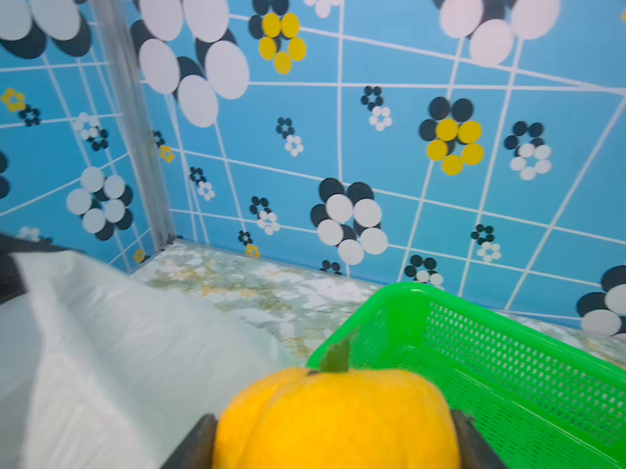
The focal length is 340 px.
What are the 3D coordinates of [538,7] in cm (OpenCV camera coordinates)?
(29.2, -27.6, 42.9)

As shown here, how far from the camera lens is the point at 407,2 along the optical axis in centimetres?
48.2

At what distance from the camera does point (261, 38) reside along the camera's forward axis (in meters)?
0.58

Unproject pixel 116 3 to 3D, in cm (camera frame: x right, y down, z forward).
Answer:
(-36.1, -39.8, 63.7)

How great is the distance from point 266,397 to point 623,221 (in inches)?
24.63

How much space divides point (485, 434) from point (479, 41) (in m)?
0.49

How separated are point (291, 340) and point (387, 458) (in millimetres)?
492

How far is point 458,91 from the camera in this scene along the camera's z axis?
0.50m

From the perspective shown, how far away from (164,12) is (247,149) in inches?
10.41

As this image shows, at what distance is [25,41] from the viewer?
0.55 m

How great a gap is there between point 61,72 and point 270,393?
2.384ft

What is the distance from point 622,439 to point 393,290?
0.30 metres

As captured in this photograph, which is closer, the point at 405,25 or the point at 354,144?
the point at 405,25

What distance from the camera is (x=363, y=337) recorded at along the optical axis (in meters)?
0.47

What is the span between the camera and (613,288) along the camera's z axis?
529mm

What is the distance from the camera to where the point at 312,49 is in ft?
1.83

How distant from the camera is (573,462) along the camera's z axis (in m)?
0.37

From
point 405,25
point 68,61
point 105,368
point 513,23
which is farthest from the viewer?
point 68,61

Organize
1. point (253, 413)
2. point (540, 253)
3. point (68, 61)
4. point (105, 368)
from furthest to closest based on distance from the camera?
point (68, 61)
point (540, 253)
point (105, 368)
point (253, 413)

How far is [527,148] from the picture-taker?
499mm

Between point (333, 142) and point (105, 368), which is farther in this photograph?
point (333, 142)

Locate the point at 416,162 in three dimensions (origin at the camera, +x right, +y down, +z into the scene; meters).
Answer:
(0.178, -0.116, 0.571)

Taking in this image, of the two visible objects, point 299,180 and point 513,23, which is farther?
point 299,180
